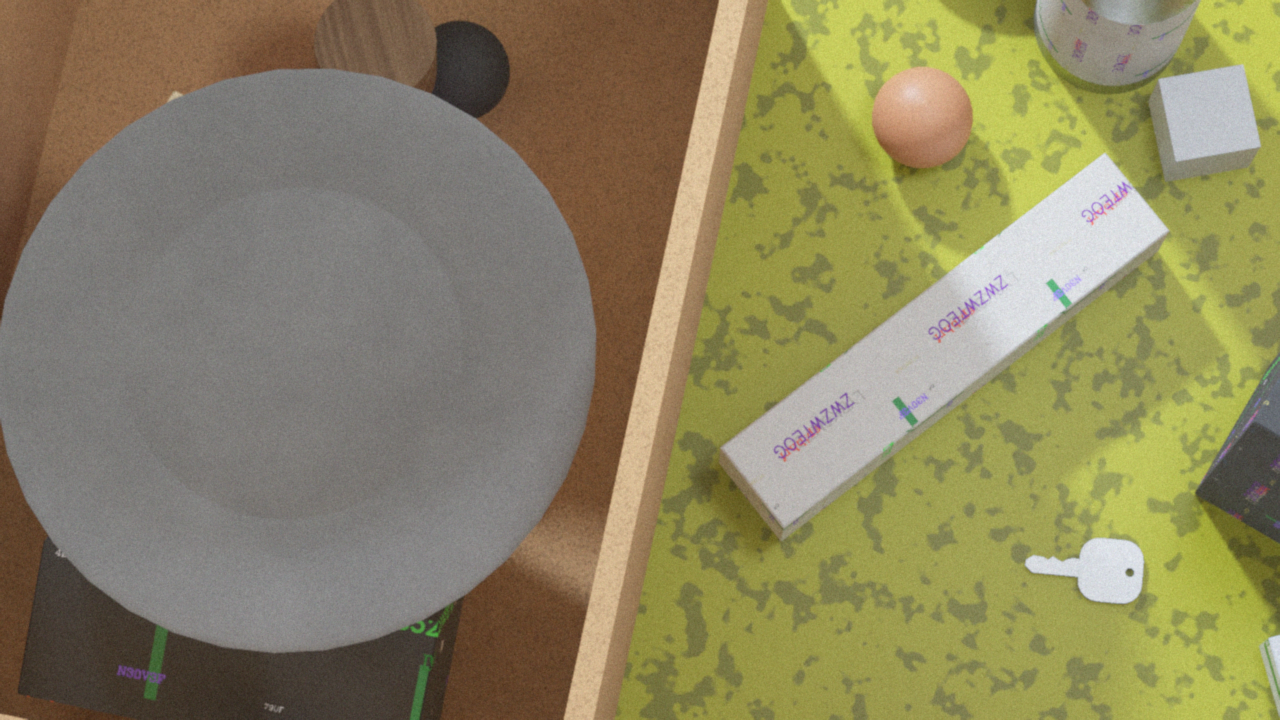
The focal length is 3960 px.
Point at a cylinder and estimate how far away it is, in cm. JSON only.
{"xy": [378, 41], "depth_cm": 162.4}
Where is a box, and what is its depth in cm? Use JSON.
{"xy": [942, 347], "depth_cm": 163.6}
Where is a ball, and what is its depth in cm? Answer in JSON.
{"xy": [470, 67], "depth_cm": 165.4}
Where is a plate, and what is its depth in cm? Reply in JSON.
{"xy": [296, 360], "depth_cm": 147.9}
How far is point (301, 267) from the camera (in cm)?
147.0
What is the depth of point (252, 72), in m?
1.70
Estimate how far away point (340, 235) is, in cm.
147.1
